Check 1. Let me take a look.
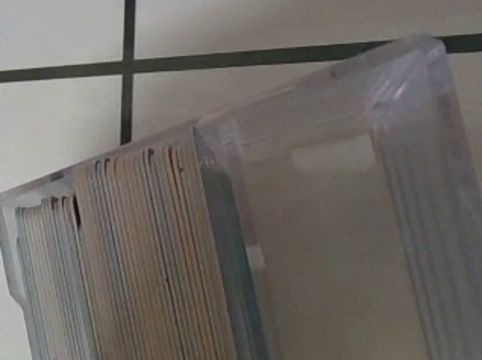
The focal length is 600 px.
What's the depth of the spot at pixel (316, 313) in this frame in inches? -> ~6.1 in
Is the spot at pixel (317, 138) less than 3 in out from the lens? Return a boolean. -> false
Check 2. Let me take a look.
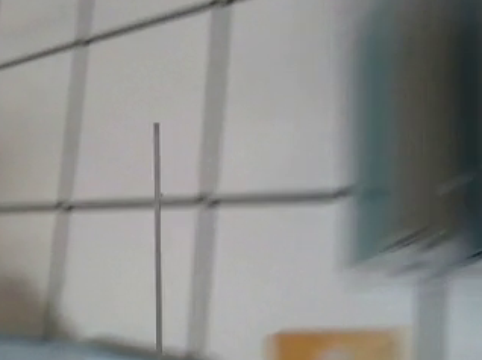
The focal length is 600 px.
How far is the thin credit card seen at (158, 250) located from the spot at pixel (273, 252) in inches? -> ~2.5 in
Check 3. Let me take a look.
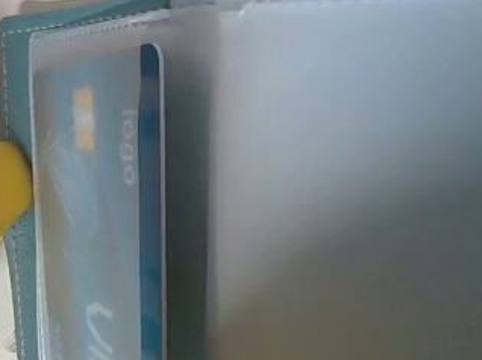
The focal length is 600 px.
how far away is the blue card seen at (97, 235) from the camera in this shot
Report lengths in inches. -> ~4.2 in
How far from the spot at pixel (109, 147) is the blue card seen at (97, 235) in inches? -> ~0.7 in
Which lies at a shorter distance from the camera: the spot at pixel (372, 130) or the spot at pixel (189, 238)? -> the spot at pixel (372, 130)
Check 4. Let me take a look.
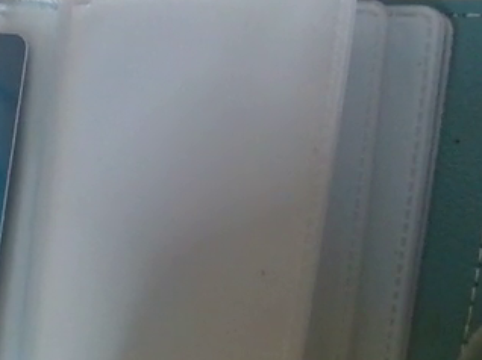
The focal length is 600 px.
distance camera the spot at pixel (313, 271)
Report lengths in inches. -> ~3.3 in
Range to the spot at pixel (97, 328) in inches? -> ~3.7 in
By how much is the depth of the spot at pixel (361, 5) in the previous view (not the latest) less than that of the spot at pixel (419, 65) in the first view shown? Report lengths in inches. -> 2.9 in
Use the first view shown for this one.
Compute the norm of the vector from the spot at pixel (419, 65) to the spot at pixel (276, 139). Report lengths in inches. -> ~1.5 in
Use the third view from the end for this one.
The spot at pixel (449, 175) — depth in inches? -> ~9.0 in
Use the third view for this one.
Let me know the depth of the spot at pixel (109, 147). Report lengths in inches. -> ~4.0 in
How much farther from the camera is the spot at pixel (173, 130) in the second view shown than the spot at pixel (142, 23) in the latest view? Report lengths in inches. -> 8.1 in
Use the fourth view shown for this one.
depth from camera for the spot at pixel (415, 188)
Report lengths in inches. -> ~3.8 in
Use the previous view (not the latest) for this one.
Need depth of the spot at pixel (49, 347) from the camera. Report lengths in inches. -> ~5.2 in
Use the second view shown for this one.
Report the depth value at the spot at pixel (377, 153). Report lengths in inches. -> ~9.6 in
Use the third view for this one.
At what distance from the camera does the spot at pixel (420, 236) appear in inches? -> ~2.8 in
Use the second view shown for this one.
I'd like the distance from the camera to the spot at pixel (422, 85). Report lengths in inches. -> ~9.5 in
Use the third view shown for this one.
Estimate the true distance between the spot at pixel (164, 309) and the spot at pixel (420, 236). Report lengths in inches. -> ~1.7 in
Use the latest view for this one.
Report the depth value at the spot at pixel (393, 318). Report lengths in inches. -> ~3.8 in
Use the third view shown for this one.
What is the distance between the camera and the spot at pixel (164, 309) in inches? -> ~3.7 in
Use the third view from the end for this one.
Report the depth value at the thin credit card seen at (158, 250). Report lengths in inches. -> ~11.5 in
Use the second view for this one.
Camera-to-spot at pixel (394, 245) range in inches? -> ~9.2 in
